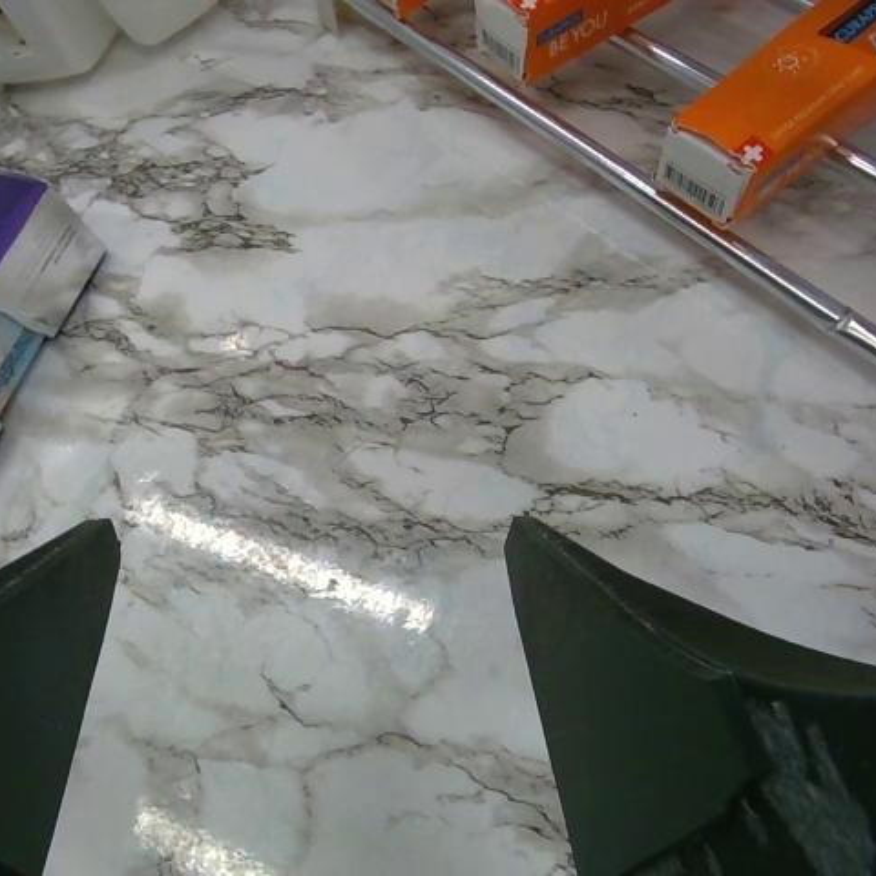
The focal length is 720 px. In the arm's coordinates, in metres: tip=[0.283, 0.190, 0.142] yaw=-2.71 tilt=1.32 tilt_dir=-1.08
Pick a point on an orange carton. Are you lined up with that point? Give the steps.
Orange carton: pixel (840, 62)
Spot straight below the gripper: (398, 643)
Offset right in the image ≈ 0.170 m
Offset up in the image ≈ 0.171 m
Image right, in the arm's axes = (cos(yaw), sin(yaw)) = (cos(-2.71), sin(-2.71)) = (-0.908, -0.418)
Image up, in the arm's axes = (-sin(yaw), cos(yaw)) = (0.418, -0.908)
Move = offset right × image right + offset up × image up = 0.170 × (-0.908, -0.418) + 0.171 × (0.418, -0.908) = (-0.083, -0.226) m
Goal = tip + move = (0.283, 0.190) + (-0.083, -0.226) = (0.200, -0.036) m
Distance to move = √((-0.083)² + (-0.226)²) = 0.241 m
Lined up (within 0.02 m)? 0.241 ≥ 0.02, so no
